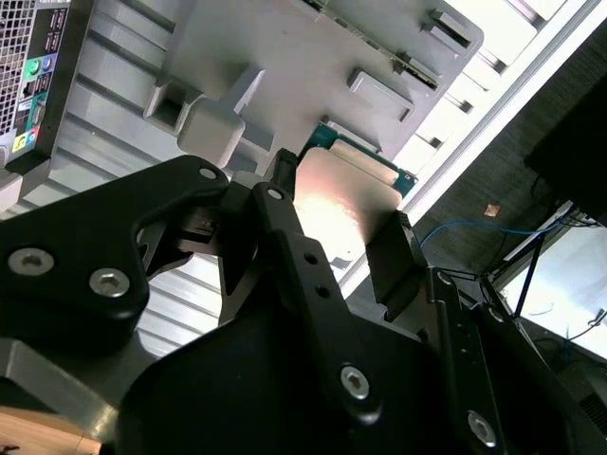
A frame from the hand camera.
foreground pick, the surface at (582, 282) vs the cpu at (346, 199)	the cpu at (346, 199)
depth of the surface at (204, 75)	317 millimetres
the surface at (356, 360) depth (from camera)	69 millimetres
